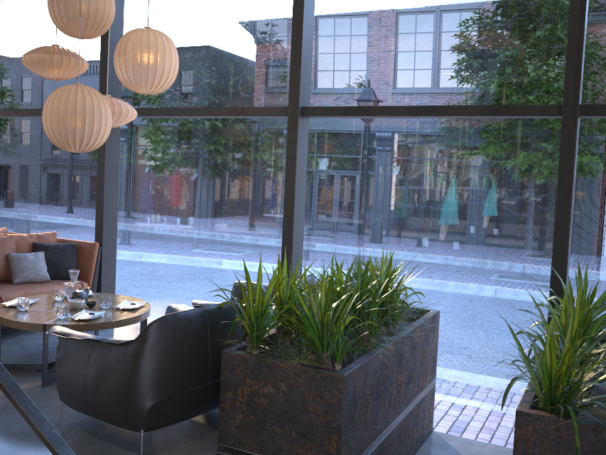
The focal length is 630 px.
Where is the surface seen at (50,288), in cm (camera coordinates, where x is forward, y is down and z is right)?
(555, 54, -223)

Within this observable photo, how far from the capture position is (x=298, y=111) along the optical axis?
5.07 metres

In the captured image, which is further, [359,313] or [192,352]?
[359,313]

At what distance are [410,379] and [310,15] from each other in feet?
9.74

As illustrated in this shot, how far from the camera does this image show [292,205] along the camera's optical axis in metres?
5.14

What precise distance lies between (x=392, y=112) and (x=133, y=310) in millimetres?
2440

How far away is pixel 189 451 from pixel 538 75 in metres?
3.38

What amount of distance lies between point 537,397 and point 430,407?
1.70 metres

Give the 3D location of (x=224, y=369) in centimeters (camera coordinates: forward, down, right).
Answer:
(332, 74, -42)

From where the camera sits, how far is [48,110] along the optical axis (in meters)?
4.20

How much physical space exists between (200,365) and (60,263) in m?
3.05

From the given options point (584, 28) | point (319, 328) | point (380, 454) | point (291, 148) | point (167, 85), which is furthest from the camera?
point (291, 148)

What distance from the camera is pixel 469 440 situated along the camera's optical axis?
180 inches

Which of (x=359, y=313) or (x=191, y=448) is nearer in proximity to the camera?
(x=191, y=448)

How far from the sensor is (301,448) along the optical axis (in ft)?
10.3

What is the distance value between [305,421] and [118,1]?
4.61 m

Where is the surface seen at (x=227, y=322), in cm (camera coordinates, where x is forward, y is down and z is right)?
(356, 53, -42)

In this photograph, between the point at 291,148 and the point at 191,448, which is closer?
the point at 191,448

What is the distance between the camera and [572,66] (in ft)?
13.7

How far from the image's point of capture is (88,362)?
329 cm

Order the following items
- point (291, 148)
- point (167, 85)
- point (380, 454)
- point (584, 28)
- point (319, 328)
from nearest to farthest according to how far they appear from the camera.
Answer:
point (319, 328), point (380, 454), point (584, 28), point (167, 85), point (291, 148)

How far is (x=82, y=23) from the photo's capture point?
4.36m

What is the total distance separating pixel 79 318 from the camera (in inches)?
167
